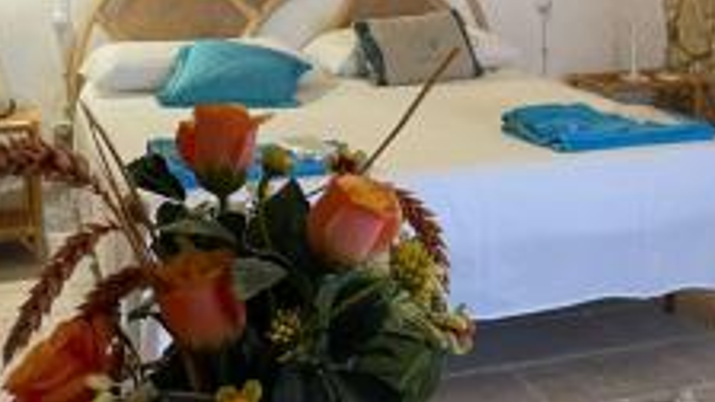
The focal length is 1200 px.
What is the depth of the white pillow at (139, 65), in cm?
434.0
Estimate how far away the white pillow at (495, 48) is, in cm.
483.6
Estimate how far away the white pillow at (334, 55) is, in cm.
473.8
